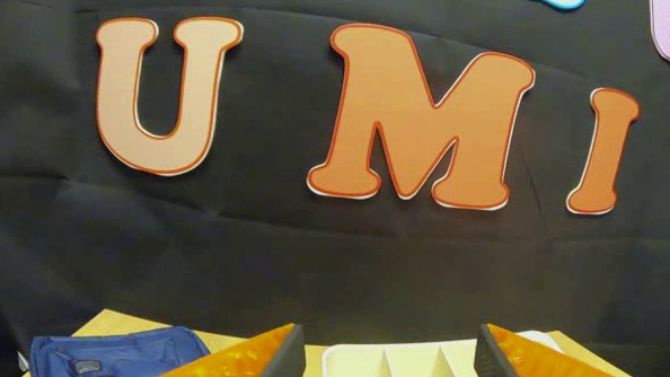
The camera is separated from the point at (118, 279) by 26 in.
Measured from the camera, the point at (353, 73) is 22 in away.
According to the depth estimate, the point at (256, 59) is 22 in from the camera.
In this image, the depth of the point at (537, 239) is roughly 27 in.
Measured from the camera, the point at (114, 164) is 24 in away.
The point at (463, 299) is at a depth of 28 in.
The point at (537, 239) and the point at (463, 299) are 9 in apart.
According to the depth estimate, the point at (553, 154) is 24 in from the camera.
